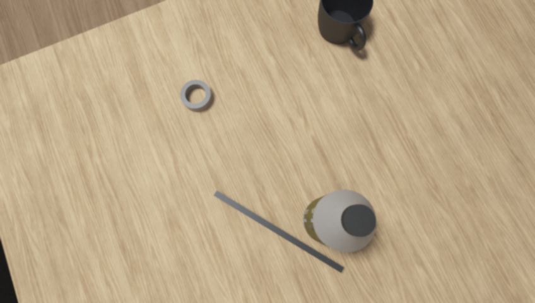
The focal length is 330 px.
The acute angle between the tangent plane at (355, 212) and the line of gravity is 90°.
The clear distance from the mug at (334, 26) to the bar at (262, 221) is 295 millimeters.
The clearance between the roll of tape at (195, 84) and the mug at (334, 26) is 200 millimeters.
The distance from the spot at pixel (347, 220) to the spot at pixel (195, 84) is 328 millimeters.
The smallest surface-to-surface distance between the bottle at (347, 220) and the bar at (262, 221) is 11 millimeters.
